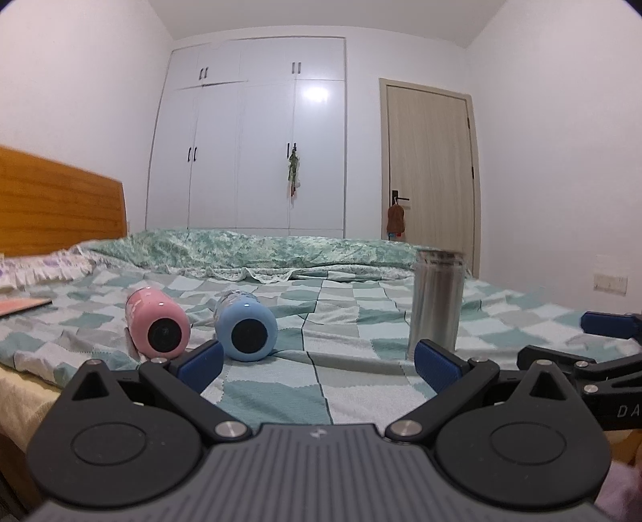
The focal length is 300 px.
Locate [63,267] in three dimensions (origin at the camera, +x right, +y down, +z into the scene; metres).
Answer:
(-0.937, 0.000, 0.792)

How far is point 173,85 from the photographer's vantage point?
7.119 ft

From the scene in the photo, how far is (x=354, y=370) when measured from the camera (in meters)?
0.335

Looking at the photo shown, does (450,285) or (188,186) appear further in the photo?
(188,186)

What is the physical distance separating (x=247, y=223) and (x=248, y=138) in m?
0.707

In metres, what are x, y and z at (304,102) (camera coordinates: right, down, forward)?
(-0.134, -1.372, 2.228)

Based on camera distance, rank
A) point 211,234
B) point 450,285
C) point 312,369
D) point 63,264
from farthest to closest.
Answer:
1. point 211,234
2. point 63,264
3. point 312,369
4. point 450,285

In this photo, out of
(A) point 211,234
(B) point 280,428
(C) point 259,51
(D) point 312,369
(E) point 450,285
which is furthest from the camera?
(C) point 259,51

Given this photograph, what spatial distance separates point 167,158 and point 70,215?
1208mm

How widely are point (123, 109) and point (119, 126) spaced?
0.495ft

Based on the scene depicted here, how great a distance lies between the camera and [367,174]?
90.07 inches

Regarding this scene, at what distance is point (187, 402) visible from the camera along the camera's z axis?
7.0cm

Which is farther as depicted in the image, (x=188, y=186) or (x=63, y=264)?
(x=188, y=186)

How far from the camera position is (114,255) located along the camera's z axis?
1074mm

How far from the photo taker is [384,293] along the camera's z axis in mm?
893

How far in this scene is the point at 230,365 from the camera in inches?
13.21

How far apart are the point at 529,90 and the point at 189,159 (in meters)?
2.723

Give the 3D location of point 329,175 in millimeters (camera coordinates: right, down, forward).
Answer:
(65, -718, 2280)

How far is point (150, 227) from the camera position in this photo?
227.1 cm

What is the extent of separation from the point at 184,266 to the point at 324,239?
0.591m

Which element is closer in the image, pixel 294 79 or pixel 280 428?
pixel 280 428

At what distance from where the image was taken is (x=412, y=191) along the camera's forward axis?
2.307 m

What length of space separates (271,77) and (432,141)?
4.908ft
